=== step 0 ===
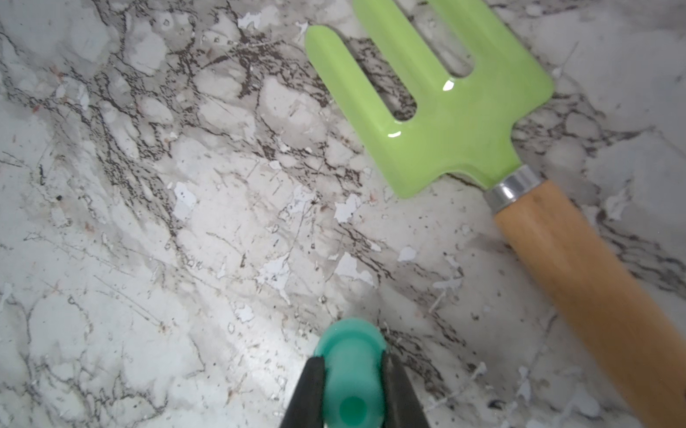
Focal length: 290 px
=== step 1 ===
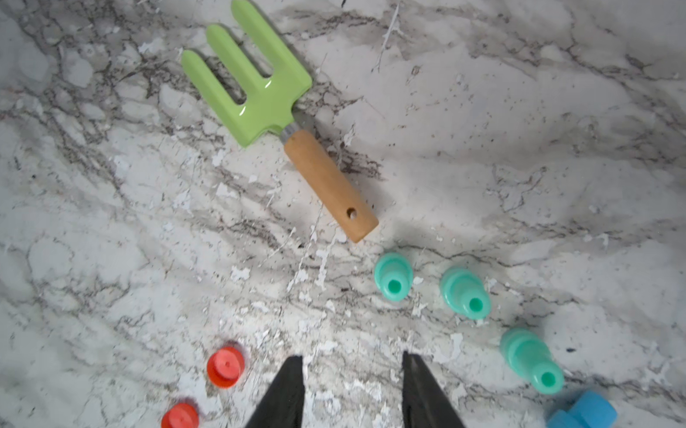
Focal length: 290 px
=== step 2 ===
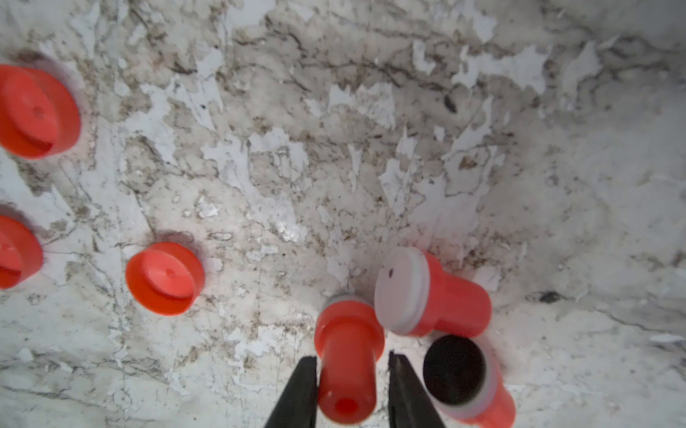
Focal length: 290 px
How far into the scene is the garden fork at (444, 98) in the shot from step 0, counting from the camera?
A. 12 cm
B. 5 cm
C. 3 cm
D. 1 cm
A.
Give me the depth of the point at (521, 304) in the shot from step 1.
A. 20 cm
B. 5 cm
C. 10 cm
A.
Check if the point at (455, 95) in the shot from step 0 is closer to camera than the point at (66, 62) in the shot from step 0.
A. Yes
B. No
A.
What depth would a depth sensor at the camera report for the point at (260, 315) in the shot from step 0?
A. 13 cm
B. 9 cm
A.
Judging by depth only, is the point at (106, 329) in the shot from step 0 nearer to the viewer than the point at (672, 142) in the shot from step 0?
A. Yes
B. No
B.
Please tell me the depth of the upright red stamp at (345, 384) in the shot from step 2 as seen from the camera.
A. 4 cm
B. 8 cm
B.
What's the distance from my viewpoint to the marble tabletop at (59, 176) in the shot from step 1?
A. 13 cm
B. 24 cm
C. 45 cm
B.
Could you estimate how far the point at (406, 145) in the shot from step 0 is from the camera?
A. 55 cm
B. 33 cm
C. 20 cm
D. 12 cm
D.
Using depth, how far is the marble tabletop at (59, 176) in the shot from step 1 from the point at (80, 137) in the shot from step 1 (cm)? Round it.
4 cm
